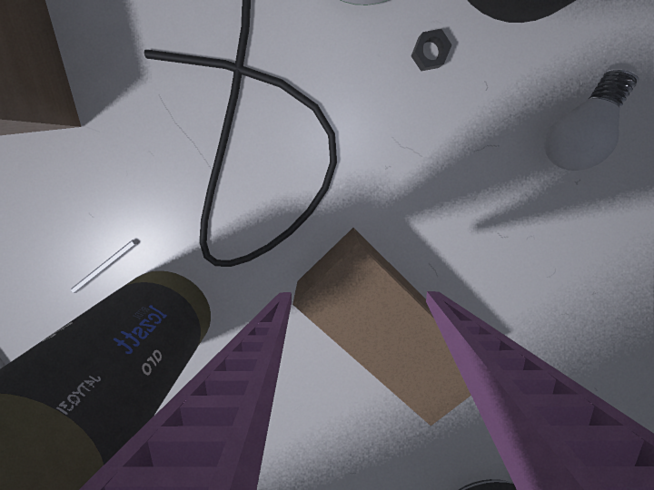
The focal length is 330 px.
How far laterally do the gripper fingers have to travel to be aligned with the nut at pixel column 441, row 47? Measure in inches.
That's 1.4 inches to the right.
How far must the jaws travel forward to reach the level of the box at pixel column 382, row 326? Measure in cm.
Around 1.7 centimeters to go.
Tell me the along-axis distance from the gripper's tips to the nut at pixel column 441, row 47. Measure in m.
0.045 meters from the fingertips.
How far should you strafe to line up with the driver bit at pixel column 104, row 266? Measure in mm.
Maybe 119 millimeters to the left.
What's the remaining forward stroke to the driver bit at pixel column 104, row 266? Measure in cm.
About 4.1 centimeters, forward only.
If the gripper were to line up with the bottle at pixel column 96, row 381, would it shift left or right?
From what I can see, left.
